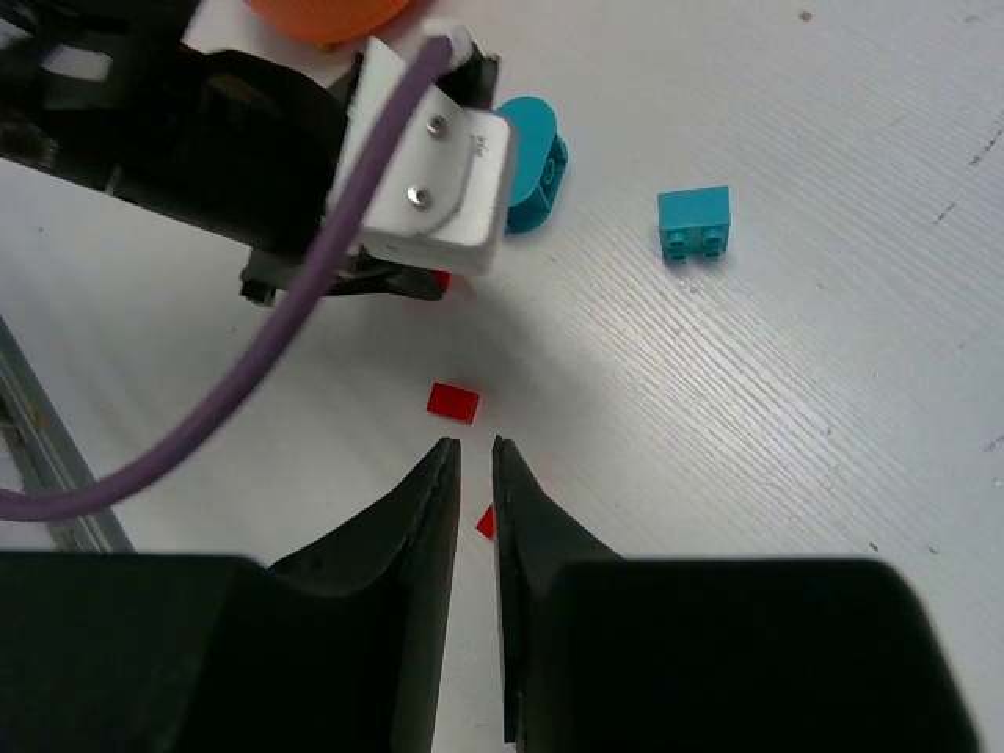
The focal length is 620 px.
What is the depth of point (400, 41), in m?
0.39
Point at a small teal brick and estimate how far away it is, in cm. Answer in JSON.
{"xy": [695, 218], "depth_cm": 28.1}
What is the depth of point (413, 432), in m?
0.33
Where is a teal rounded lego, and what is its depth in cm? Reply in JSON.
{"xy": [542, 152], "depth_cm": 30.9}
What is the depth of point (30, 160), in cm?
18.1
